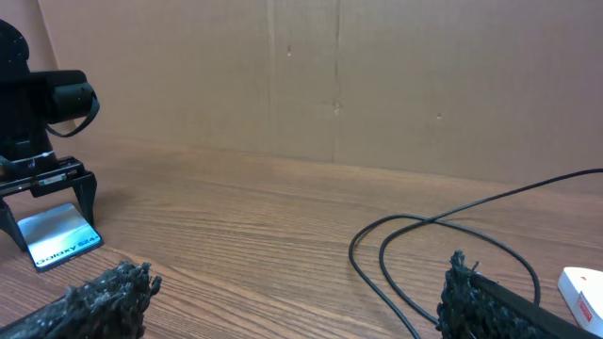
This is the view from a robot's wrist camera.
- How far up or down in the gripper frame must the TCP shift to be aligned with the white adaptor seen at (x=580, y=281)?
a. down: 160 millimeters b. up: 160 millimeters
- a.
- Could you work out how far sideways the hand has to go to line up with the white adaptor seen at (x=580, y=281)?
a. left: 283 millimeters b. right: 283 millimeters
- b.
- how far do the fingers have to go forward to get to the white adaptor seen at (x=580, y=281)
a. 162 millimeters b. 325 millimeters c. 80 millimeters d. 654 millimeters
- a.
